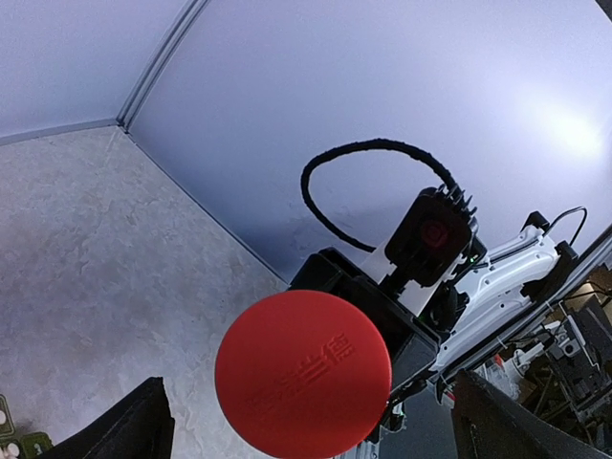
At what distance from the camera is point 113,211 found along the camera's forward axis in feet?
1.570

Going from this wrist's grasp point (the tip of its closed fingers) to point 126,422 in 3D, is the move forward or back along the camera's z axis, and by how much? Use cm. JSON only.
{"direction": "back", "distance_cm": 2.6}

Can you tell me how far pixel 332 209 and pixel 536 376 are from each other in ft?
12.178

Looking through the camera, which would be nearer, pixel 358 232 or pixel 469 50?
pixel 469 50

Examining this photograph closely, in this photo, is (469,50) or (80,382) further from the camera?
(469,50)

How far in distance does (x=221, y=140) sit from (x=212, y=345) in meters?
0.440

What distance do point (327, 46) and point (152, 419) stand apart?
656 millimetres

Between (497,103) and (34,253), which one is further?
(497,103)

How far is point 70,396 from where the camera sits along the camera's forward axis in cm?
25.2

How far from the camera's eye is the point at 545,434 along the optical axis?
52mm

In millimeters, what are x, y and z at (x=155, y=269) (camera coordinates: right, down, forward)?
(-225, 58, 465)

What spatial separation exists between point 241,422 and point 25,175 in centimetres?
51.7

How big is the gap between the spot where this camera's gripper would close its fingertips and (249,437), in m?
0.023

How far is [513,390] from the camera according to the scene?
759 millimetres

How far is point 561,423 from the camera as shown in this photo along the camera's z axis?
2.377 metres

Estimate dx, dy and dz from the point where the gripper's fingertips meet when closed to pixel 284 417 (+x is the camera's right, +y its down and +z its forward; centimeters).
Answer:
(-0.8, 0.2, -0.9)

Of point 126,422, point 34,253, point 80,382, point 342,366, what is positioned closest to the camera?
point 126,422

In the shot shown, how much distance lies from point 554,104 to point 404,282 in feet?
2.003

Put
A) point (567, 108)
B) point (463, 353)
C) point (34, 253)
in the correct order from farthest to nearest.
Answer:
point (463, 353) > point (567, 108) > point (34, 253)

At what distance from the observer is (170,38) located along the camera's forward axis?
2.025ft

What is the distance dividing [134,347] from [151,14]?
1.947 feet

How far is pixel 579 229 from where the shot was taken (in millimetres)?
566

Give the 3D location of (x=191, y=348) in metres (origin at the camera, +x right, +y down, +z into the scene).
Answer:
(-0.152, 0.157, 0.411)

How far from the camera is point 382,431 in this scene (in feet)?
1.707

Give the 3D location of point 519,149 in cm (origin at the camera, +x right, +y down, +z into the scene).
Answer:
(42.1, -15.9, 56.6)

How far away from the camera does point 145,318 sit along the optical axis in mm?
393

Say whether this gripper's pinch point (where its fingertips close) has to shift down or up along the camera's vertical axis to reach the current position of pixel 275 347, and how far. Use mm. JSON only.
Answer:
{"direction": "up", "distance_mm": 17}
